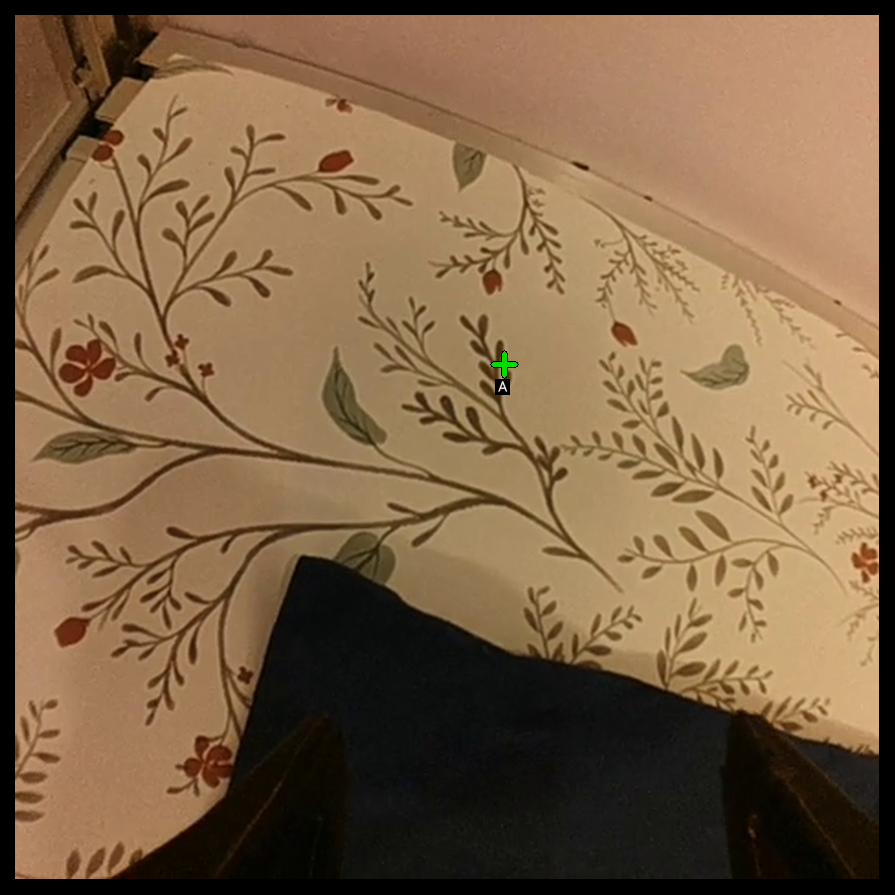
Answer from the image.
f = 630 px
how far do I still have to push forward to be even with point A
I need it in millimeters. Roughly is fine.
104 millimeters.

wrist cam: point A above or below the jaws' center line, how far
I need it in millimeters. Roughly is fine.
Up 28 millimeters.

